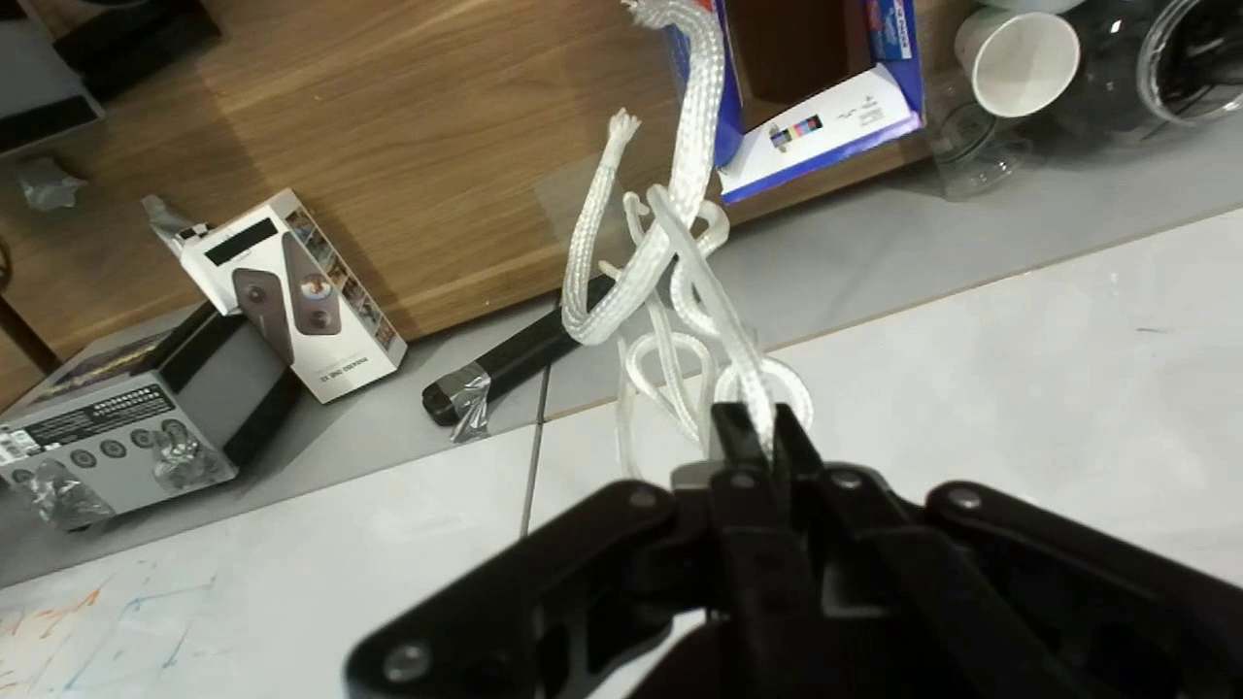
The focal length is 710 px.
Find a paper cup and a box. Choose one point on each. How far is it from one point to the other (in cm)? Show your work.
Paper cup: at (1016, 47), depth ≈ 64.5 cm
Box: at (265, 265), depth ≈ 78.9 cm
Difference across the image ≈ 77.4 cm
Depth difference = 78.9 - 64.5 = 14.4 cm
Distance = sqrt(difference across the image^2 + depth difference^2) = sqrt(77.4^2 + 14.4^2) = 78.7 cm
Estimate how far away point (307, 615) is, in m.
0.577
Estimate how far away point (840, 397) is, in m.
0.570
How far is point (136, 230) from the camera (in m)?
0.829
